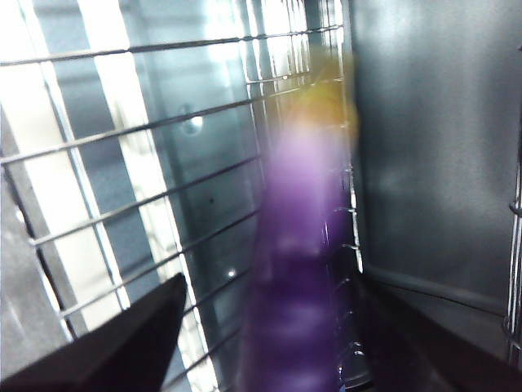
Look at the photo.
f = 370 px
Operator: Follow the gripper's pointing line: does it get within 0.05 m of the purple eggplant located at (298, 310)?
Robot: Yes.
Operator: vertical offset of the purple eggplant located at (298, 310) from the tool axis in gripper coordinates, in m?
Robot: It's 0.027 m down.
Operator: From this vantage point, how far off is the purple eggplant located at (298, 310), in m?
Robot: It's roughly 0.151 m from the lens.
